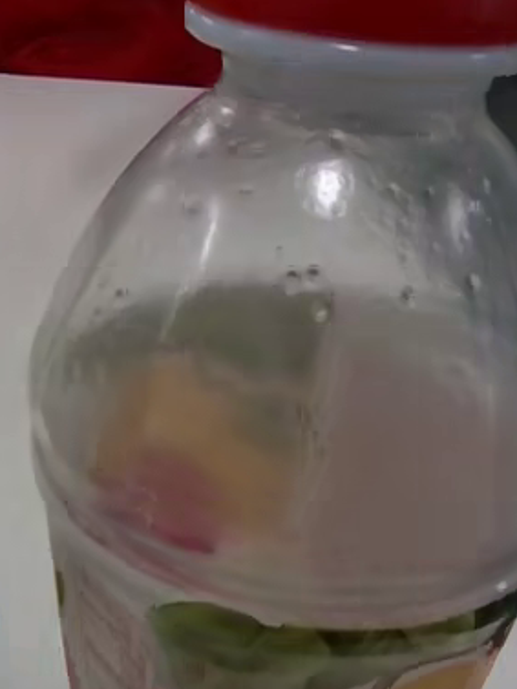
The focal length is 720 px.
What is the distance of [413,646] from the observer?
7.2cm

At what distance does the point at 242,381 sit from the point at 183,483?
1.2 centimetres

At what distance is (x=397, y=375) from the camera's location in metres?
0.063

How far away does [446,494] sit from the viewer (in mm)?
66

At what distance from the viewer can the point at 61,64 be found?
87.4cm

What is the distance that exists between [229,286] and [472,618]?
4.2cm

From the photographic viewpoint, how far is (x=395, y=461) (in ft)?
0.212

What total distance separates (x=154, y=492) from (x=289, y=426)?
0.050 ft

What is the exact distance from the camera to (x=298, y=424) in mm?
64

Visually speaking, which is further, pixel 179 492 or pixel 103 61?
pixel 103 61

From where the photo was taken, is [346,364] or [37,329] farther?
[37,329]

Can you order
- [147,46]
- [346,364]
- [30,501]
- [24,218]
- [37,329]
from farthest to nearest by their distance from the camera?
[147,46], [24,218], [37,329], [30,501], [346,364]

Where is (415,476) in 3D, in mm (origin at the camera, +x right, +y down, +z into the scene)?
(14, 12, 65)

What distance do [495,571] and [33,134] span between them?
0.605 m

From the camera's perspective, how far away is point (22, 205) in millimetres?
486

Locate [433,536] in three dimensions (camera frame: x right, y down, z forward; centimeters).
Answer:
(1.7, 1.8, 6.7)

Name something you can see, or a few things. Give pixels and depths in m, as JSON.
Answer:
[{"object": "bottle", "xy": [313, 476], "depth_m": 0.064}]

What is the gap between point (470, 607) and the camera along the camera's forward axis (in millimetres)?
71
